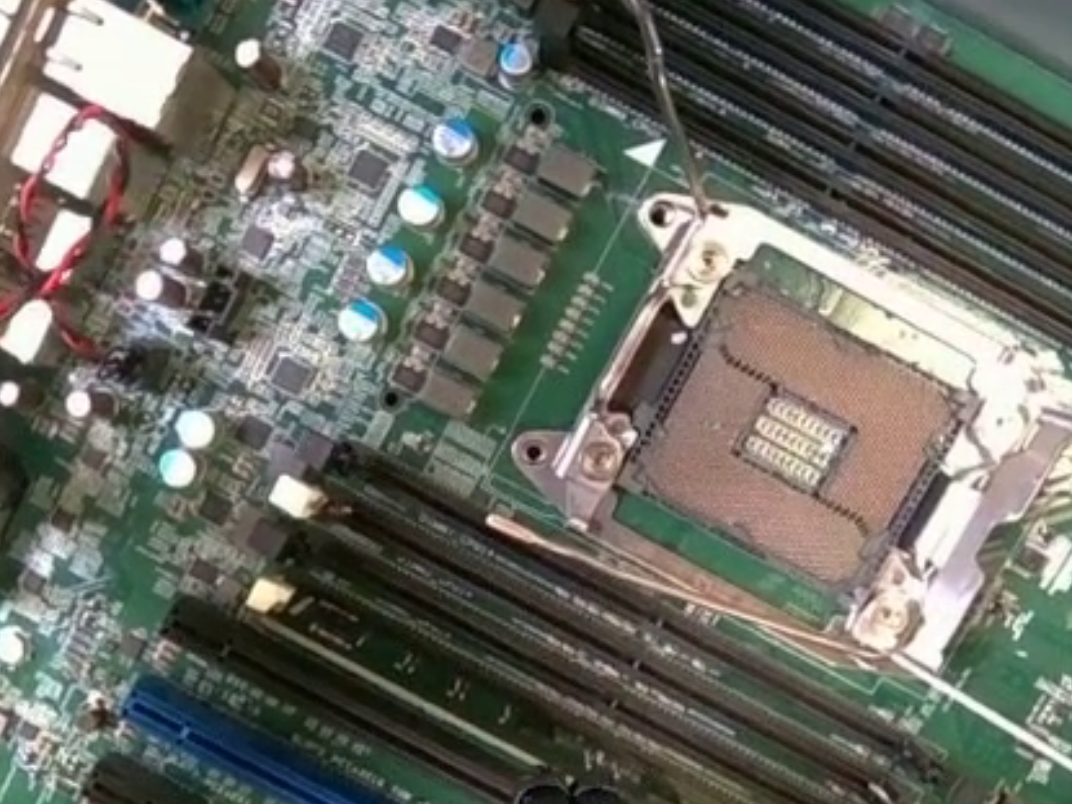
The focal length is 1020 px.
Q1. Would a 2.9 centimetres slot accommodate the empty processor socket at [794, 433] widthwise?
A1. No

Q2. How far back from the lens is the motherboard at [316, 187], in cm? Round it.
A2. Its depth is about 21 centimetres.

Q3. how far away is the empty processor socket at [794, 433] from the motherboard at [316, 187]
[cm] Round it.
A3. Around 11 centimetres, point to point.

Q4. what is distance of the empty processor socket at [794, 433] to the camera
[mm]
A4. Roughly 215 millimetres from the viewpoint.

